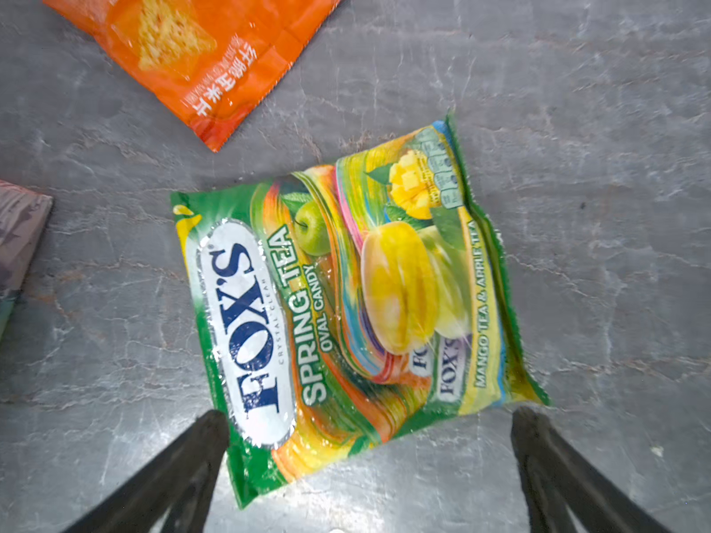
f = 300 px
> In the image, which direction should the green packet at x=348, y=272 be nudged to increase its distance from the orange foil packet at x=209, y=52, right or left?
right
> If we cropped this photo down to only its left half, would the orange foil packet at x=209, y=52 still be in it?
yes
